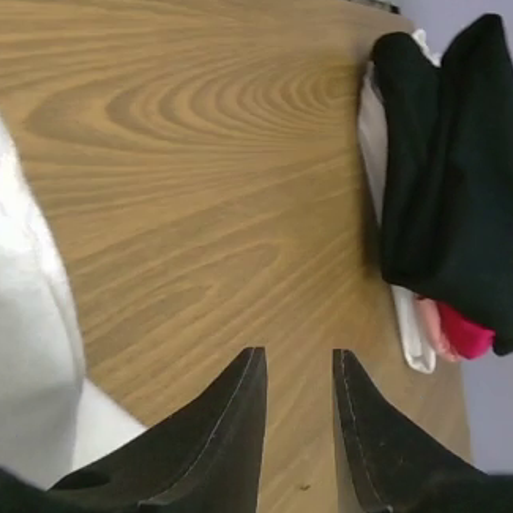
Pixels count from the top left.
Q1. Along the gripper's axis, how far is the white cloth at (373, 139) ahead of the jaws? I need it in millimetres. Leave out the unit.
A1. 265

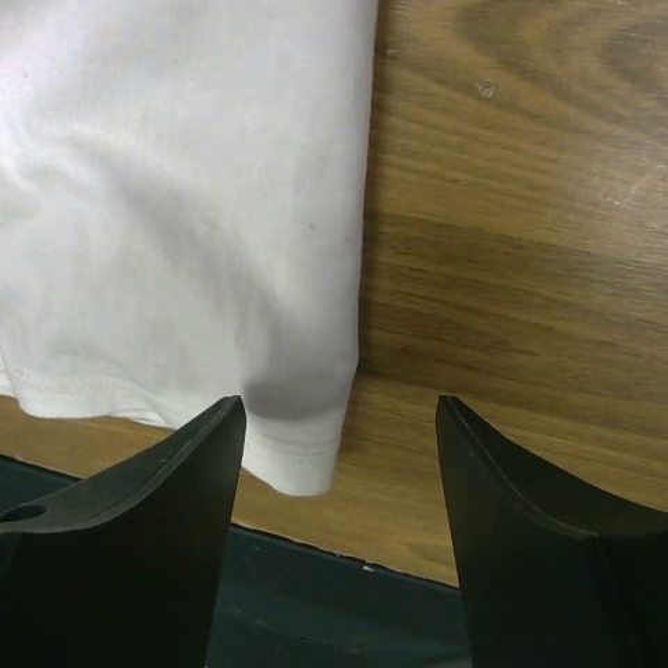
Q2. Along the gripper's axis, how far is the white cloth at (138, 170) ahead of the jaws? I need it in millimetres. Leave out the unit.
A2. 36

